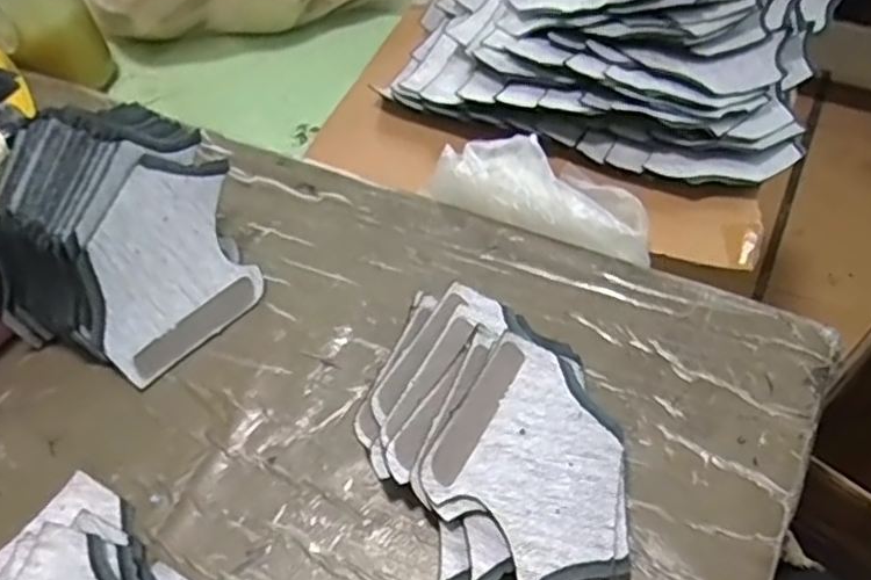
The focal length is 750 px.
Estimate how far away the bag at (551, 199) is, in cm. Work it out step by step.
Edge pixels: (439, 154), (648, 223)
True span ~ 15.1 cm
Apparent span = sqrt((648 - 439)**2 + (223 - 154)**2) = 220 px
Depth = focal length * true span / apparent span = 750 * 15.1 / 220 = 51.5 cm
